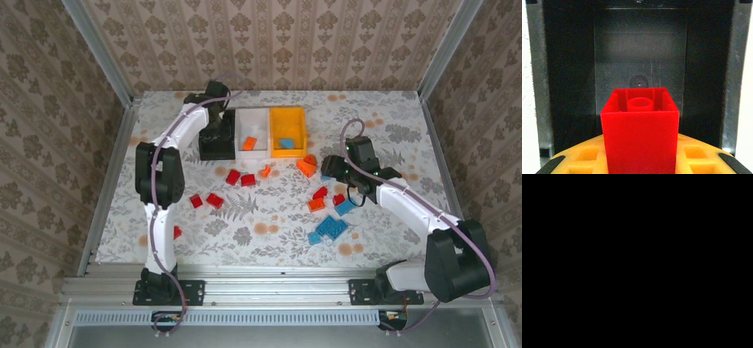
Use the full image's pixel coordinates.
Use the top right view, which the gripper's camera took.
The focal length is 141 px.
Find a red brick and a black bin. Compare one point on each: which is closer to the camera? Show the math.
Red brick: pixel (639, 134), depth ≈ 5.7 cm
Black bin: pixel (641, 54), depth ≈ 15.0 cm
Depths: 5.7 < 15.0
Answer: red brick
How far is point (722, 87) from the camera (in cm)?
8.2
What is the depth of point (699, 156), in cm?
6.6
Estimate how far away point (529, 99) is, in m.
0.166
